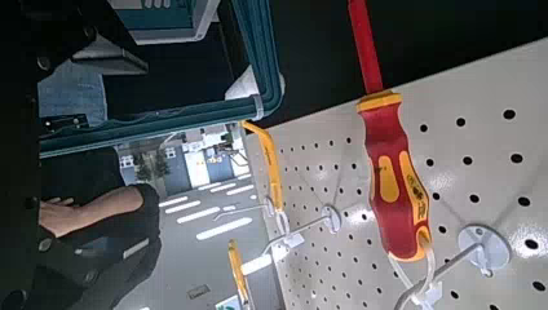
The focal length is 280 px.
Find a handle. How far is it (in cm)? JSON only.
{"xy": [398, 196], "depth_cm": 15.6}
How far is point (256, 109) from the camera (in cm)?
17.6
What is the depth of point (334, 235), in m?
0.370
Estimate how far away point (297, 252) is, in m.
0.467
